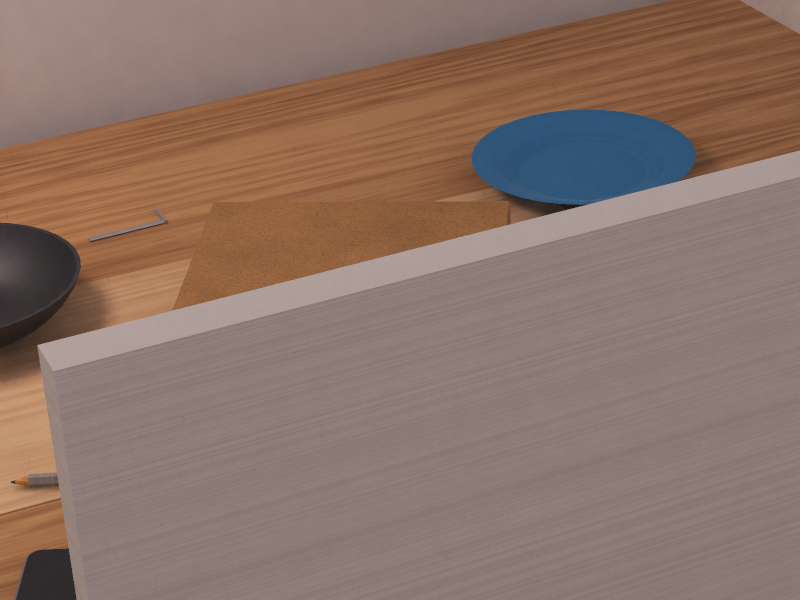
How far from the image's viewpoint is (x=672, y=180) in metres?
1.603

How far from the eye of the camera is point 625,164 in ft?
5.461

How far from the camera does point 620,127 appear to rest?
5.594 ft

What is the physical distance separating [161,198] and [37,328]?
245 millimetres

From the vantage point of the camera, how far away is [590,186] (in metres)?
1.633

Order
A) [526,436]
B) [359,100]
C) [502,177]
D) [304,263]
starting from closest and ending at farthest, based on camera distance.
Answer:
[526,436]
[304,263]
[502,177]
[359,100]

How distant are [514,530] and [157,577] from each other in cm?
14.7

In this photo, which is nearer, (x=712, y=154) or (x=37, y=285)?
(x=37, y=285)

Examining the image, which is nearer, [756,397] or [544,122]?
[756,397]

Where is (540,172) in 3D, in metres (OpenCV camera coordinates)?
(0.112, -0.101, 1.659)

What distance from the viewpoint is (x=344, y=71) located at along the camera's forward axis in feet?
6.243

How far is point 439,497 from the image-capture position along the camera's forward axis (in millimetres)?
796

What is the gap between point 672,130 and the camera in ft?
5.517

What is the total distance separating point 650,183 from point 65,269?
1.496 feet

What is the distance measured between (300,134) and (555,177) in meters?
0.238

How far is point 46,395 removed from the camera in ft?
2.379

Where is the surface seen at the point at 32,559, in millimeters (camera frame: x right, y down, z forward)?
(-216, 153, 1227)
